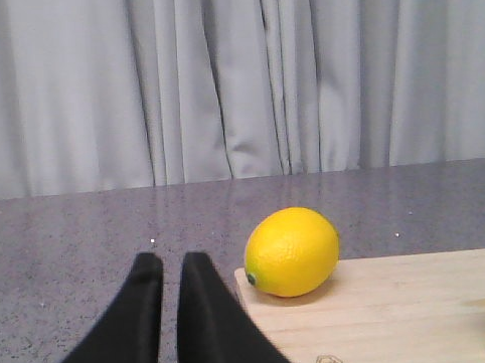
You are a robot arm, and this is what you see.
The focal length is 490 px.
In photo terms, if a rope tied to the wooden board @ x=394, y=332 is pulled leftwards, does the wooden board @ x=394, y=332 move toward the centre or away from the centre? toward the centre
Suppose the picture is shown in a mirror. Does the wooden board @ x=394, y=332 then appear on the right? no
